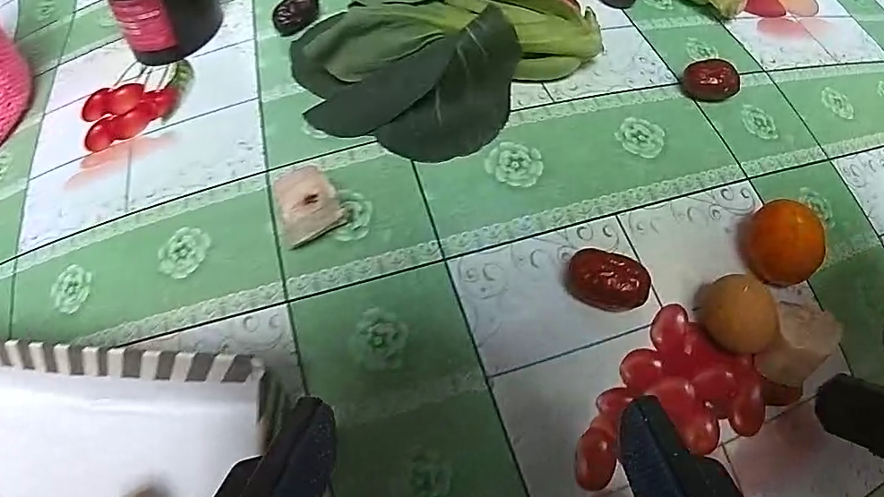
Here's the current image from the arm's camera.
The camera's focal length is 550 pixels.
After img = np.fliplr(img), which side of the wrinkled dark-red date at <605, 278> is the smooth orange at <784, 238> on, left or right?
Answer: Left
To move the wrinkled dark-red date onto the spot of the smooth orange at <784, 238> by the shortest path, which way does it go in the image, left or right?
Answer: Right
